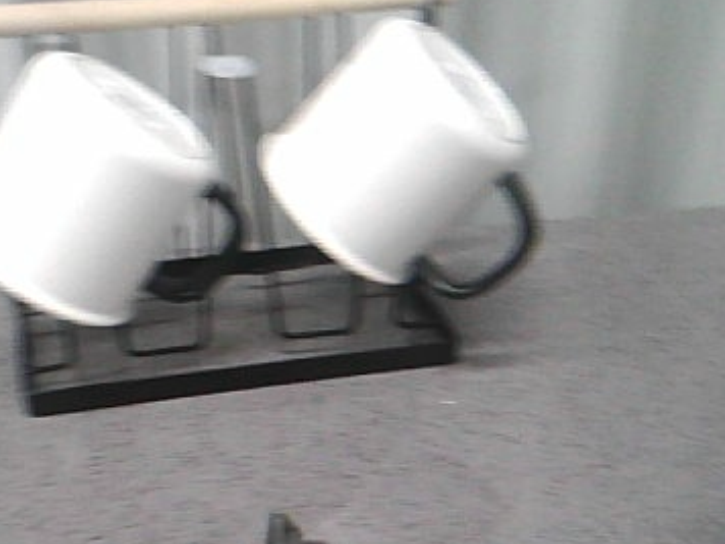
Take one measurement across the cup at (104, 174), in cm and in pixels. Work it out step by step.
True size: about 10.9 cm
Endpoints: (23, 300), (157, 93)
Size in the image = sqrt((157 - 23)^2 + (300 - 93)^2) = 247 px
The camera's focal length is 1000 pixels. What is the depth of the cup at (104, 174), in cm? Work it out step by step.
Distance from the camera = focal length * true size / size in the image = 1000 * 10.9 / 247 = 44.1 cm
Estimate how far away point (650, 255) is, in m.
0.619
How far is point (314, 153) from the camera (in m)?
0.445
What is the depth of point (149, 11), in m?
0.452
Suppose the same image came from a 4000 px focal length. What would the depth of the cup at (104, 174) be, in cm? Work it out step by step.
Distance from the camera = focal length * true size / size in the image = 4000 * 10.9 / 247 = 176.5 cm
